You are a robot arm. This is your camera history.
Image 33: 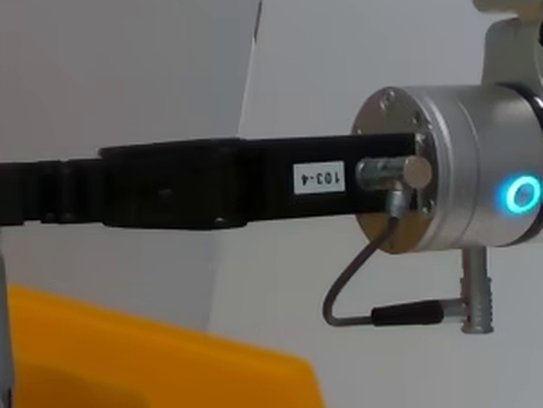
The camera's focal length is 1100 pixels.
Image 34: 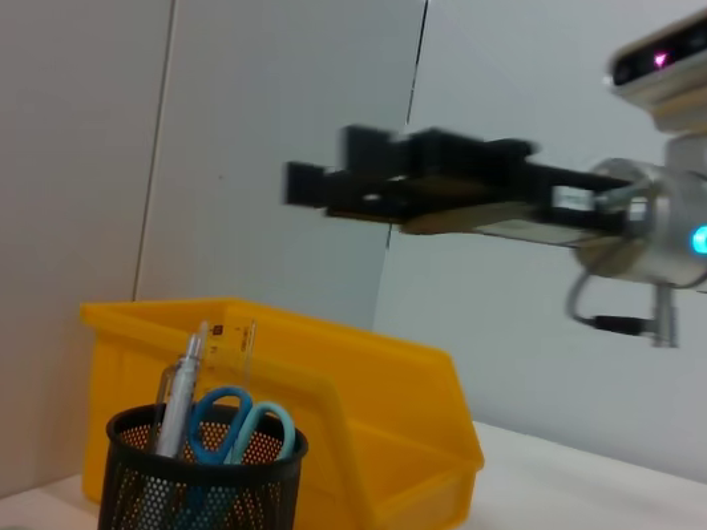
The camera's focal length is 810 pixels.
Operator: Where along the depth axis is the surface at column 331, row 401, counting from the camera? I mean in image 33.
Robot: 86.6 centimeters
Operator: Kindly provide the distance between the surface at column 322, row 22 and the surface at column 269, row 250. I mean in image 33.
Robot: 18.4 centimeters
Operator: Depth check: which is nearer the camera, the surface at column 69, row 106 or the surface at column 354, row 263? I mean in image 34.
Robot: the surface at column 69, row 106
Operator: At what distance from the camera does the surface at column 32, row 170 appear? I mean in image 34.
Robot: 46.3 centimeters
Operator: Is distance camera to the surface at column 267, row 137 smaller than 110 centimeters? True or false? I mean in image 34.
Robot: true
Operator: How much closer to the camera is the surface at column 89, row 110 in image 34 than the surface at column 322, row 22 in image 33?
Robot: 37.8 centimeters
